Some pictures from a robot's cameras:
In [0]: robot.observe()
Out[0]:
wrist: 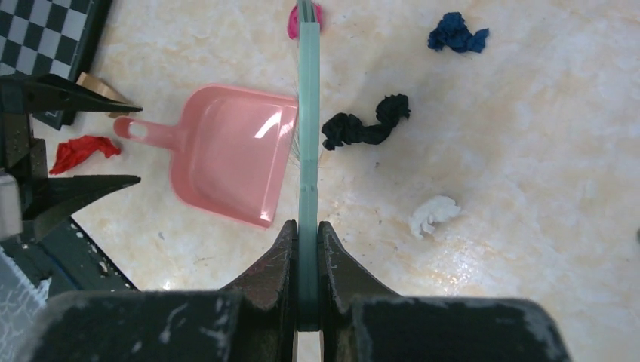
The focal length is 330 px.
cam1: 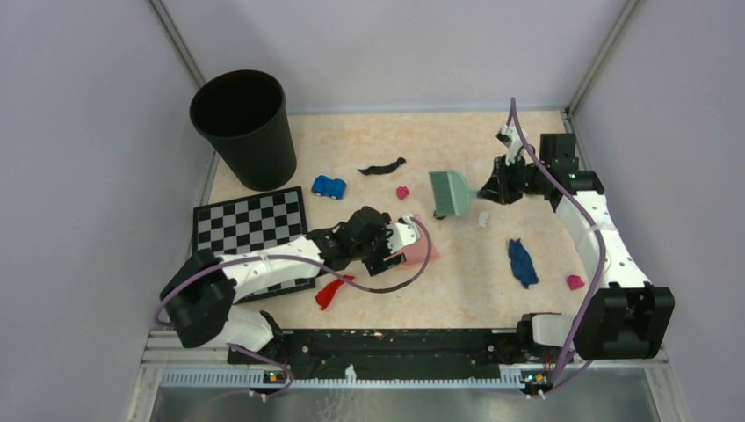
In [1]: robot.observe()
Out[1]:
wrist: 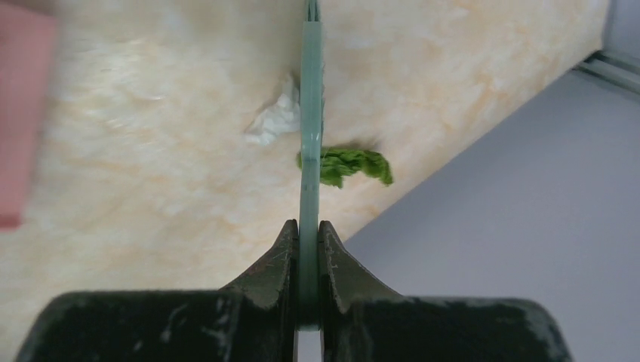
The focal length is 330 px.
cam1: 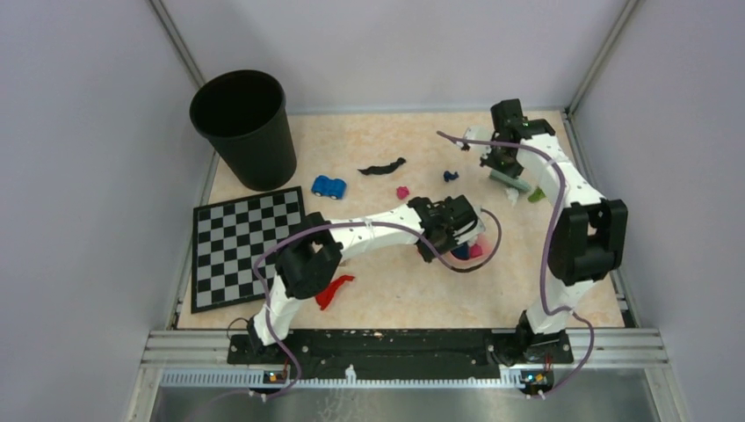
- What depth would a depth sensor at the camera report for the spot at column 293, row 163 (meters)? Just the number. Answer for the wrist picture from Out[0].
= 0.352
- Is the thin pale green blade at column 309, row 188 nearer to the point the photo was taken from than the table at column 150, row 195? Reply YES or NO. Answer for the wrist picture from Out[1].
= YES
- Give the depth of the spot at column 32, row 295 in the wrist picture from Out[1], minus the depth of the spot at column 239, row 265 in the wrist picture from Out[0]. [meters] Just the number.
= -0.092
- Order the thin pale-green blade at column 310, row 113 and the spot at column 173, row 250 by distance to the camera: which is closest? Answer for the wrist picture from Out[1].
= thin pale-green blade at column 310, row 113
